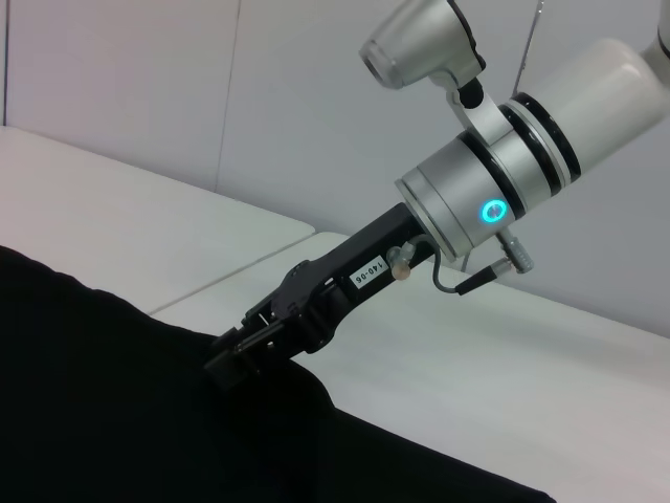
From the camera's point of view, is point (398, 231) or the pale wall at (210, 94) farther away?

the pale wall at (210, 94)

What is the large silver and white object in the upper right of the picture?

A robot arm

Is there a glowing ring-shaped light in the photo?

Yes, a blue one

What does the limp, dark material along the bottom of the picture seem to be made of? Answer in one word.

Fabric

